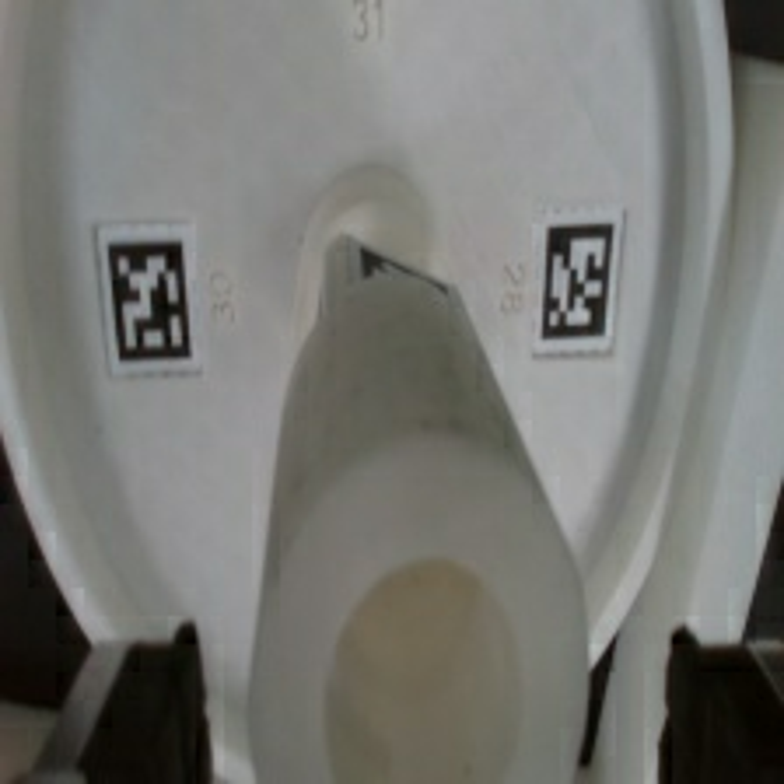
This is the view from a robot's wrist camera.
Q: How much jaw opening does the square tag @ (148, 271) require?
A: 2.5 cm
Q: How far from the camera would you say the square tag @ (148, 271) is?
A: 15.5 cm
